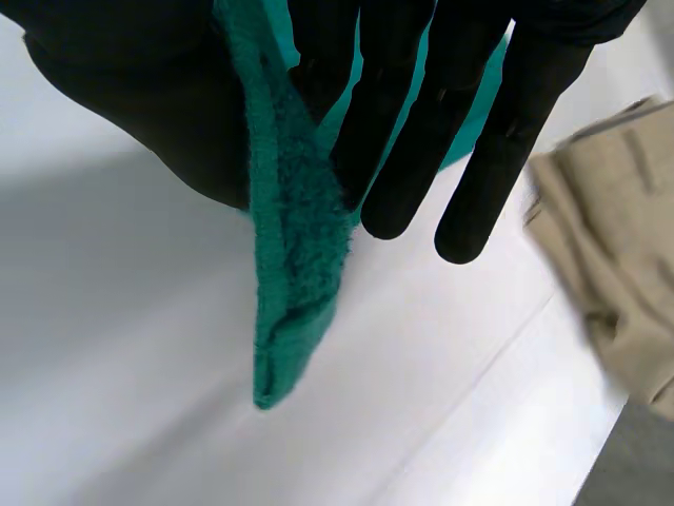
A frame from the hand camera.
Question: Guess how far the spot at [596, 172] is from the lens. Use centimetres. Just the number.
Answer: 29.4

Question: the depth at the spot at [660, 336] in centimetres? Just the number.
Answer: 29.9

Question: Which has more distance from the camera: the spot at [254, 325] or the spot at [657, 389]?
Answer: spot at [657, 389]

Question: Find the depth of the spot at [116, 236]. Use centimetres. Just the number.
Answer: 17.2

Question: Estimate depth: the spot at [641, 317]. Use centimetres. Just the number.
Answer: 29.8

